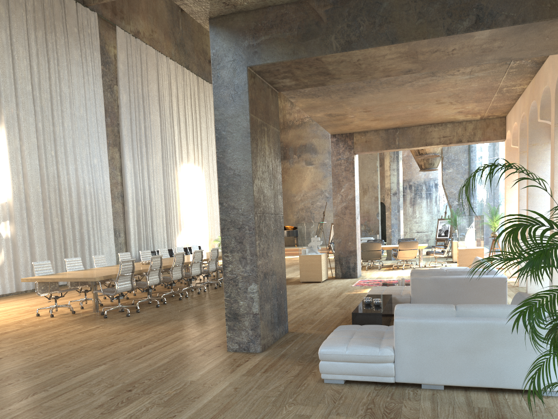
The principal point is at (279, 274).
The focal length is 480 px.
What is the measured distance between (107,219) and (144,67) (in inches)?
254

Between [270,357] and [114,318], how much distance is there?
13.4 feet

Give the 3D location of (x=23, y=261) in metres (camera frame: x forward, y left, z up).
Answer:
(12.74, 6.80, 0.34)

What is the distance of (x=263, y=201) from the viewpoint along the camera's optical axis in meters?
5.79

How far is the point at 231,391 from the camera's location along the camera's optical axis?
436 centimetres

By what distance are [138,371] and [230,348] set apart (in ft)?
3.75

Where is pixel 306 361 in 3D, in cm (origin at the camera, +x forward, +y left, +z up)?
(520, -30, -95)

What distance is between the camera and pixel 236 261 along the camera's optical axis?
5636 mm

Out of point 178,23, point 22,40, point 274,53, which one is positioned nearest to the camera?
point 274,53

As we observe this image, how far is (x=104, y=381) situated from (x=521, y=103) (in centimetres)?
922

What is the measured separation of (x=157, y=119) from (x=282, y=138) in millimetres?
9863

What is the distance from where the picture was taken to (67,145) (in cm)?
1428

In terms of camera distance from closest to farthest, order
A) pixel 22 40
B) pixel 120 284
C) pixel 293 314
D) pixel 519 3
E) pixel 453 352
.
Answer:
pixel 453 352
pixel 519 3
pixel 293 314
pixel 120 284
pixel 22 40

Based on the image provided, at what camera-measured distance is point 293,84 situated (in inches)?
239

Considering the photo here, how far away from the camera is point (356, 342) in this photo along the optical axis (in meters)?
4.45

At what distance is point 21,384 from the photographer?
15.9ft

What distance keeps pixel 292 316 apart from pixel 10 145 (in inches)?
368

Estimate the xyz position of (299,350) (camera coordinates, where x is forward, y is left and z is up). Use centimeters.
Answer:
(569, -24, -90)

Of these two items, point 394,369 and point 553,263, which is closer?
point 553,263

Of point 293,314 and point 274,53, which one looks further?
point 293,314

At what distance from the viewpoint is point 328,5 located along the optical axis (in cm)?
501

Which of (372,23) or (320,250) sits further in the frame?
(320,250)

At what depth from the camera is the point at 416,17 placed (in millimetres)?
4768
